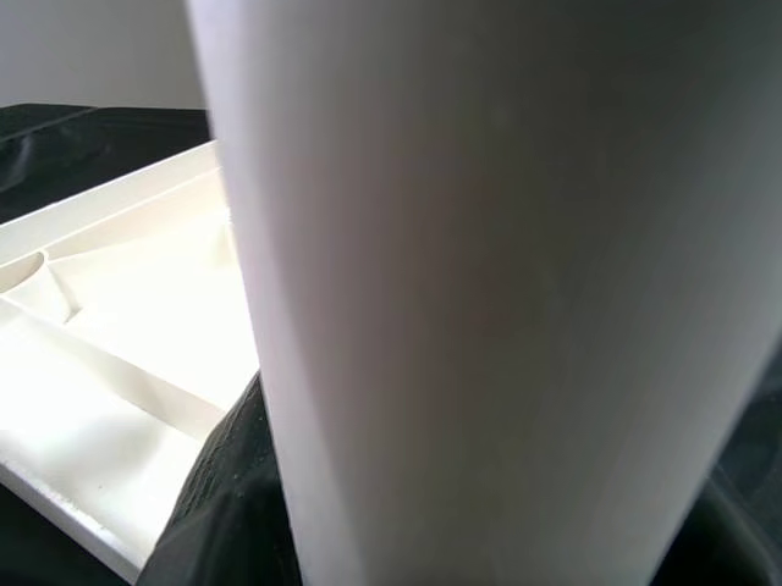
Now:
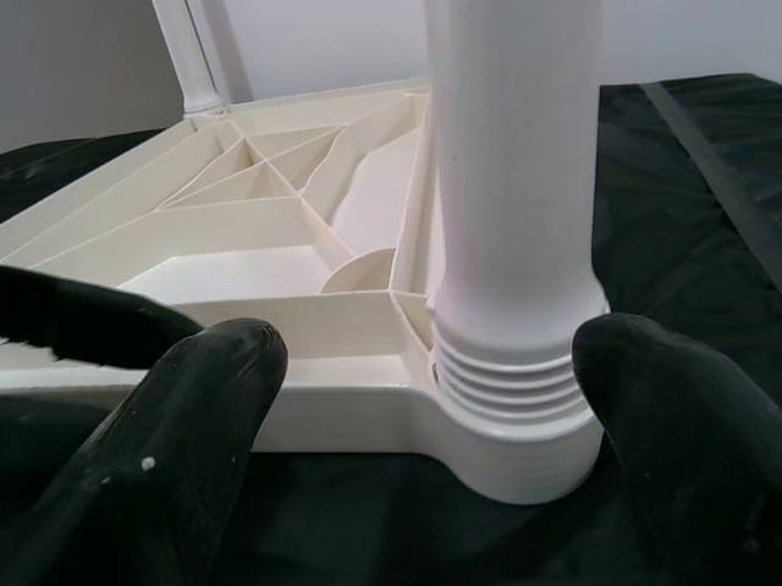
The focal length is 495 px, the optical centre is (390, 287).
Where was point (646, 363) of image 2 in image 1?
on the gripper
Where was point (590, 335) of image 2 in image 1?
on the gripper
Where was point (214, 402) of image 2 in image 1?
on the gripper
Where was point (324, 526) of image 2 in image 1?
out of view
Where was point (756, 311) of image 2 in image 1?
out of view
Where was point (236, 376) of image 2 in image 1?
on the gripper
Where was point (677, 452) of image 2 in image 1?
on the gripper
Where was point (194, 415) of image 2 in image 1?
on the gripper
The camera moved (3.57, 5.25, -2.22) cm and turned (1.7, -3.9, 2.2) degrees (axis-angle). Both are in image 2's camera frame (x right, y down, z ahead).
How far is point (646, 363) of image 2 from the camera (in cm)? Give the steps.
Match in image 1: it moves with the camera, so can't triangulate
Depth ≈ 7.7 cm
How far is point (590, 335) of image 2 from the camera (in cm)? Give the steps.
Match in image 1: it moves with the camera, so can't triangulate
Depth ≈ 9.4 cm
